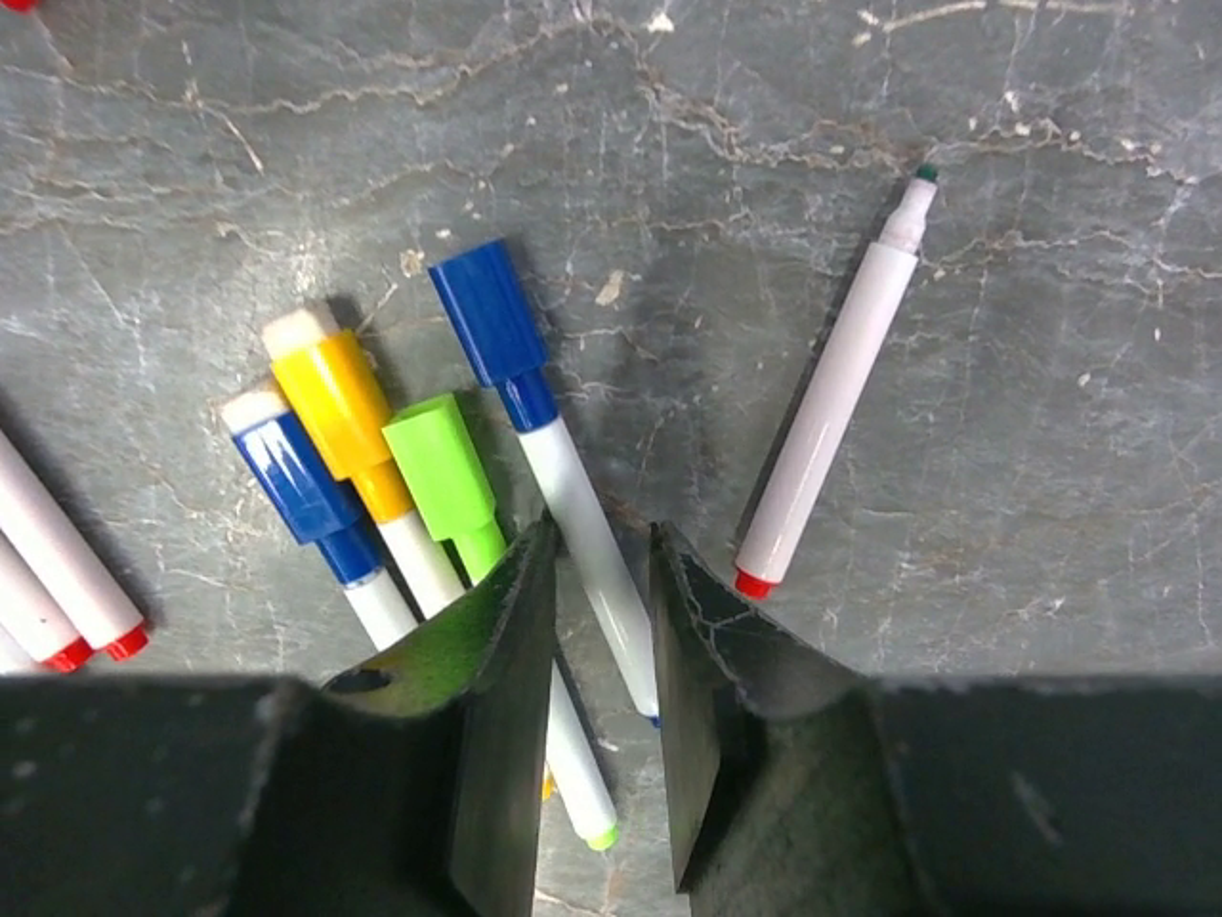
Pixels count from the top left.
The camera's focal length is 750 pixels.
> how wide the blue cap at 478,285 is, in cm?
1.3 centimetres
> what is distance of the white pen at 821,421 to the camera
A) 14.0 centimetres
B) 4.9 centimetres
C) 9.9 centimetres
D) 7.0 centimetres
A)
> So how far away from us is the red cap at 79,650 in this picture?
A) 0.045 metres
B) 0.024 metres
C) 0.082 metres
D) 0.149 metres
D)
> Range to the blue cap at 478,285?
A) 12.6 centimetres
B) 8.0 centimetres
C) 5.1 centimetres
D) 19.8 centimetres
A)
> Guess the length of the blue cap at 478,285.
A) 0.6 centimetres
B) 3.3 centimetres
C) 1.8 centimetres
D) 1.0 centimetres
B)
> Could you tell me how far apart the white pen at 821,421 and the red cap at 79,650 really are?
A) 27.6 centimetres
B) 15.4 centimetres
B)
